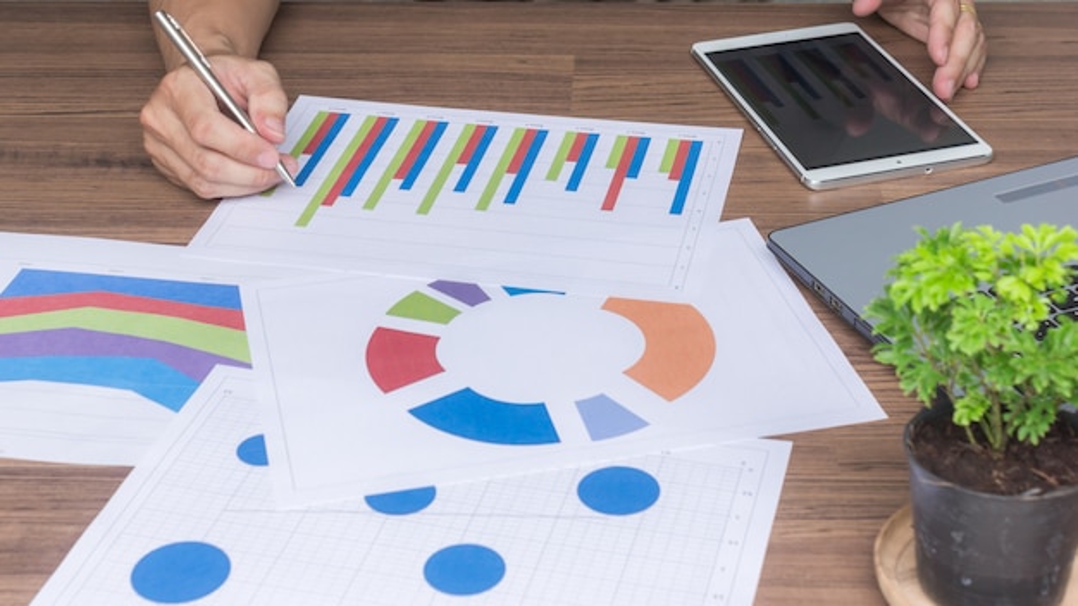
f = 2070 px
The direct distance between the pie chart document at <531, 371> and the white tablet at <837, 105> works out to thirty-three centimetres.
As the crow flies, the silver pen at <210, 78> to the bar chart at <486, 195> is eighteen centimetres.
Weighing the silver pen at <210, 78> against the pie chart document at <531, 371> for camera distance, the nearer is the pie chart document.
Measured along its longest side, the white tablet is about nineteen centimetres.
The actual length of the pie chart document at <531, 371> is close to thirty centimetres.
